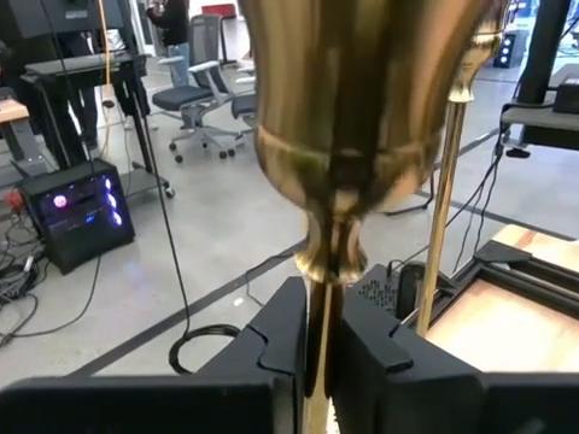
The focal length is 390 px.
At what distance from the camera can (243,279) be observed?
6.408 feet

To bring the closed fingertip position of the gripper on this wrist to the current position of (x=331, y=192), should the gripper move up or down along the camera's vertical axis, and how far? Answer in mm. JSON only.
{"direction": "up", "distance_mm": 24}

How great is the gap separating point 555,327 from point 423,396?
1.779 feet

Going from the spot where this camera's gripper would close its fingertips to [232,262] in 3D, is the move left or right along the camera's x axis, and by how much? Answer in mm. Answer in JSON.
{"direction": "left", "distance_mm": 315}

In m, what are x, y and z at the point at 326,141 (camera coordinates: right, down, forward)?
(0.006, -0.012, 0.062)

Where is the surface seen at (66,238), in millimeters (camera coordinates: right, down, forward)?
(-1197, 114, 2031)

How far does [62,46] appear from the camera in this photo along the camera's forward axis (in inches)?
86.58

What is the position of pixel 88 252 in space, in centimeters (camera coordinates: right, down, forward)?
(-113.5, 20.1, 214.1)

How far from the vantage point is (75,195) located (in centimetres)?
201.2

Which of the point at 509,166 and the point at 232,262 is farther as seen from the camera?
the point at 509,166

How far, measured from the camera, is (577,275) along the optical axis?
53.5 centimetres

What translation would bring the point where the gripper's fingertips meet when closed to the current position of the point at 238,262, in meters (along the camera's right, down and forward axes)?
(-0.282, 0.222, 1.970)

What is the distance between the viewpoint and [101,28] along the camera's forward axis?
86.27 inches

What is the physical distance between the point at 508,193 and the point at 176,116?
320.0 centimetres

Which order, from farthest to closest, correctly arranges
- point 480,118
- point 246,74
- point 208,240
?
1. point 480,118
2. point 246,74
3. point 208,240

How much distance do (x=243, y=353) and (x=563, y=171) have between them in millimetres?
3359

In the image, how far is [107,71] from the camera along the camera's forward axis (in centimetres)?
222.6

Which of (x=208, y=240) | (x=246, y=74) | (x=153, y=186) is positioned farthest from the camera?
(x=246, y=74)

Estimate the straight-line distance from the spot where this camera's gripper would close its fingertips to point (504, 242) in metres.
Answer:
0.63

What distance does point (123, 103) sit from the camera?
8.578 feet

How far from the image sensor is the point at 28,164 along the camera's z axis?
6.717 ft

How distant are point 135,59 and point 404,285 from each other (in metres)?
2.33

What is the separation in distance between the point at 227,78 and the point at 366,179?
3.64 m

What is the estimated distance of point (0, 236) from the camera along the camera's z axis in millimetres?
2246

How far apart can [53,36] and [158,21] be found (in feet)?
5.09

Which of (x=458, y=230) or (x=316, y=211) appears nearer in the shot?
(x=316, y=211)

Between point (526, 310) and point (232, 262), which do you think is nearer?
point (526, 310)
